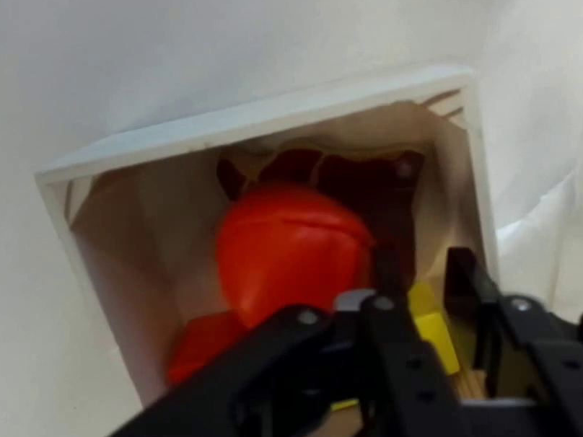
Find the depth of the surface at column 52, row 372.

roughly 25.7 centimetres

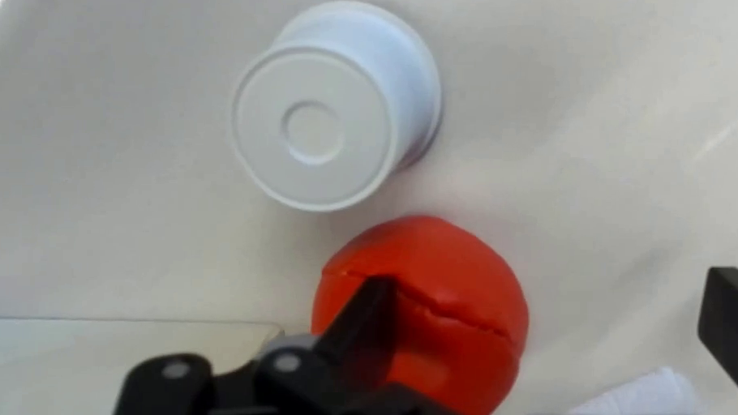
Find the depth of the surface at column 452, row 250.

roughly 15.7 centimetres

